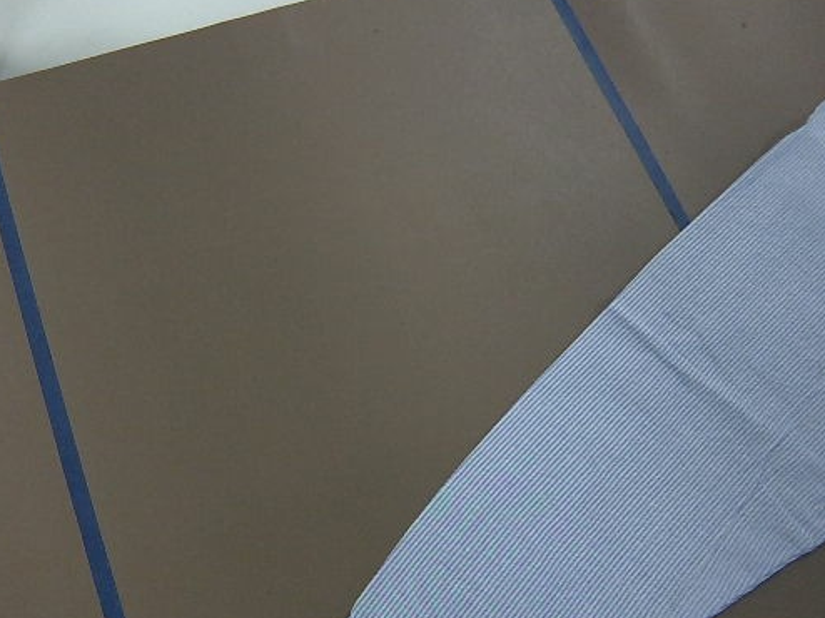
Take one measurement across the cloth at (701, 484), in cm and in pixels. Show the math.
Real size ≈ 16.7 cm
Edges: (572, 346), (778, 567)
Apparent size = sqrt((778 - 572)^2 + (567 - 346)^2) = 302 px
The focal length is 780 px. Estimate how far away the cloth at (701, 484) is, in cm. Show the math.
Distance = focal length * real size / apparent size = 780 * 16.7 / 302 = 43.1 cm
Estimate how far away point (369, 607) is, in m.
0.41
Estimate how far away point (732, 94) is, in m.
0.53
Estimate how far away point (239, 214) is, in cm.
48.2
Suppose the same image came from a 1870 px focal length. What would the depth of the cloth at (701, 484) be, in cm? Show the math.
Distance = focal length * real size / apparent size = 1870 * 16.7 / 302 = 103.4 cm
